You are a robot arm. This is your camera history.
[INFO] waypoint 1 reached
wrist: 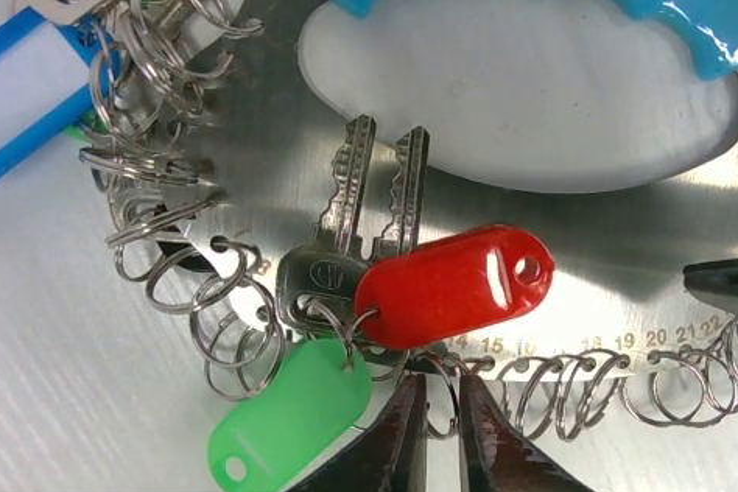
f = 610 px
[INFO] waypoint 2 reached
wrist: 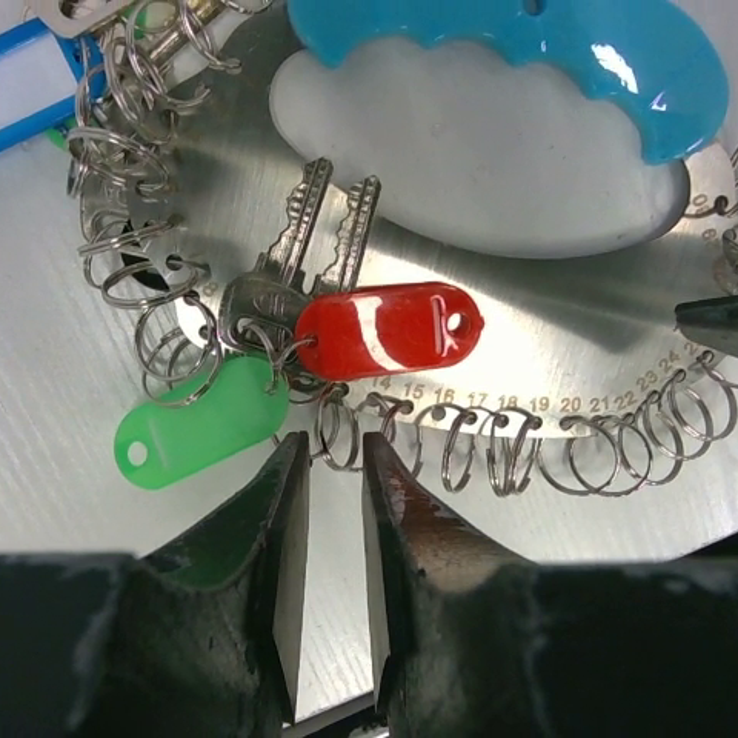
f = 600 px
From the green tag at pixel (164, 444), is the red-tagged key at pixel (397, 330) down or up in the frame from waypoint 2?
Up.
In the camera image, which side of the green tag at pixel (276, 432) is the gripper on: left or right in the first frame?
Right.
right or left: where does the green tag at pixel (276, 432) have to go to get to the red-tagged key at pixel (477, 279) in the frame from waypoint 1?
Right.
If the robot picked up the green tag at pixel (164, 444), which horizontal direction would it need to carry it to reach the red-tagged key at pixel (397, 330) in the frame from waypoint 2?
Right.
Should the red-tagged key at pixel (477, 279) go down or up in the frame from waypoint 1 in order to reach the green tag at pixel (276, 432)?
Down.
